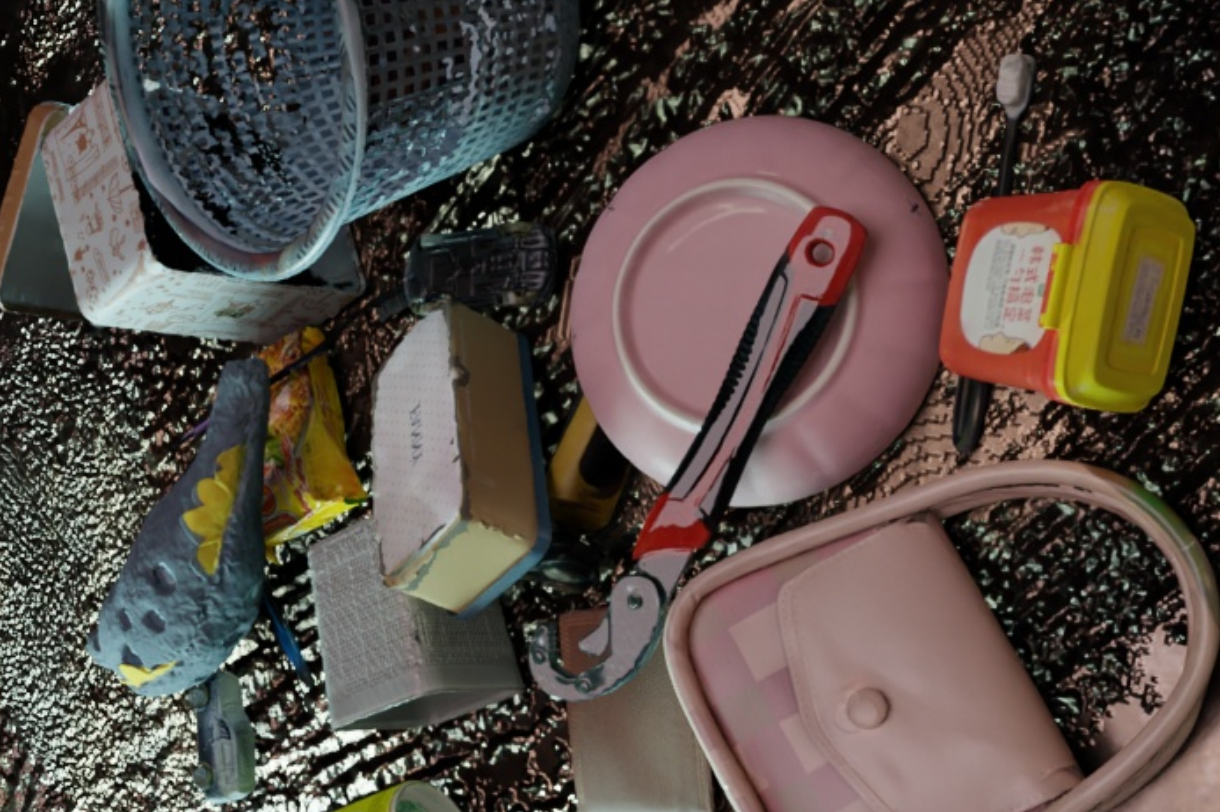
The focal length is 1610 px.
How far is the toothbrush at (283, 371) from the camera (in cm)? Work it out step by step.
Edge pixels: (165, 443), (398, 296)
True size across the line of sight: about 17.3 cm
Apparent size = sqrt((398 - 165)^2 + (443 - 296)^2) = 275 px
Distance = focal length * true size / apparent size = 1610 * 17.3 / 275 = 101.3 cm
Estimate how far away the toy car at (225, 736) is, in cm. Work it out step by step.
Edge pixels: (220, 669), (232, 802)
True size across the line of sight: about 9.1 cm
Apparent size = sqrt((232 - 220)^2 + (802 - 669)^2) = 134 px
Distance = focal length * true size / apparent size = 1610 * 9.1 / 134 = 109.3 cm
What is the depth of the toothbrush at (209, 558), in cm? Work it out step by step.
Edge pixels: (237, 445), (308, 688)
True size across the line of sight: about 17.3 cm
Apparent size = sqrt((308 - 237)^2 + (688 - 445)^2) = 253 px
Distance = focal length * true size / apparent size = 1610 * 17.3 / 253 = 110.1 cm
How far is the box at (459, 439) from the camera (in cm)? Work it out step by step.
Edge pixels: (441, 305), (478, 611)
True size across the line of sight: about 17.1 cm
Apparent size = sqrt((478 - 441)^2 + (611 - 305)^2) = 308 px
Distance = focal length * true size / apparent size = 1610 * 17.1 / 308 = 89.4 cm
